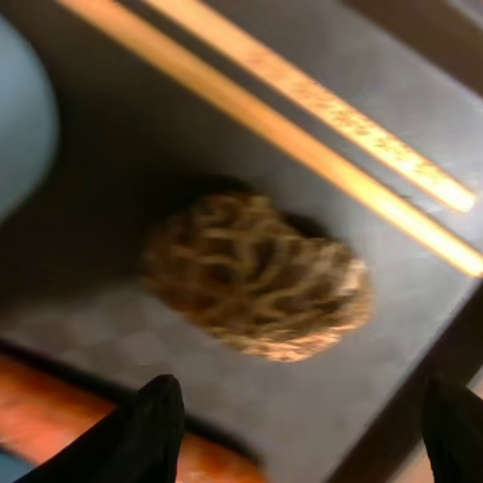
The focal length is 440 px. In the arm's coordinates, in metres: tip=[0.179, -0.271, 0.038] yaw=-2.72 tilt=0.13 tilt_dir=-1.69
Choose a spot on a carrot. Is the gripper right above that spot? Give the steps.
Carrot: pixel (20, 407)
Going straight down, the gripper lands at: (292, 337)
Error right in the picture: about -0.079 m
Error up in the picture: about -0.024 m
Picture right, in the arm's axes = (cos(yaw), sin(yaw)) = (cos(-2.72), sin(-2.72)) = (-0.912, -0.409)
Picture up, in the arm's axes = (-sin(yaw), cos(yaw)) = (0.409, -0.912)
Move = error right * picture right + error up * picture up = -0.079 * (-0.912, -0.409) + (-0.024) * (0.409, -0.912) = (0.062, 0.054) m
Target = tip + move = (0.179, -0.271) + (0.062, 0.054) = (0.241, -0.217) m
Length of the move = sqrt(0.062^2 + 0.054^2) = 0.082 m
Lined up (within 0.02 m)? 0.082 >= 0.02, so no
